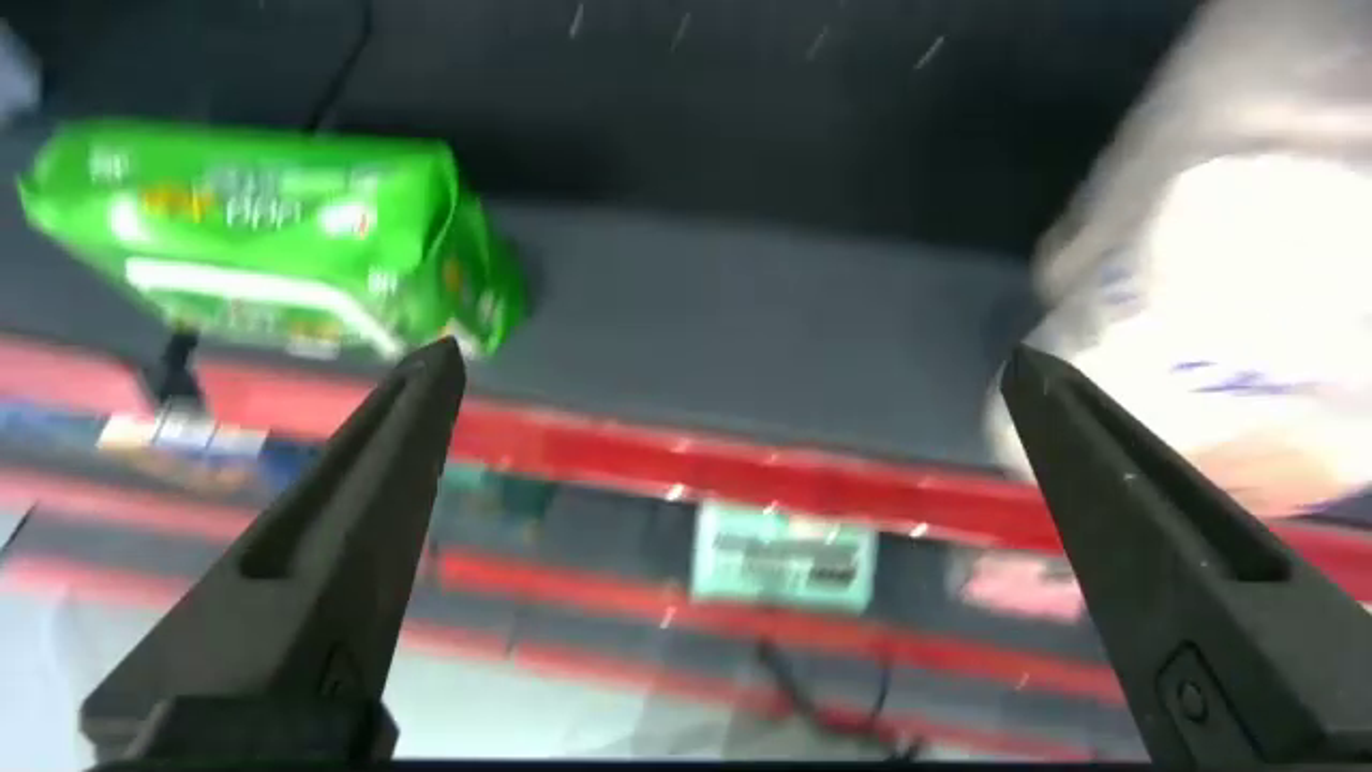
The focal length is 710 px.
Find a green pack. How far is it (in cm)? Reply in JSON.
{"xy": [256, 236], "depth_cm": 29.3}
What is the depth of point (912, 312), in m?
0.385
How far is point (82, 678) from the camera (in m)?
1.083
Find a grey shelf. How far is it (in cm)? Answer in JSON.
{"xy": [708, 322], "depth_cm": 38.1}
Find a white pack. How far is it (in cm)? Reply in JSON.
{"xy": [1242, 322], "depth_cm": 21.6}
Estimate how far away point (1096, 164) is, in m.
0.423
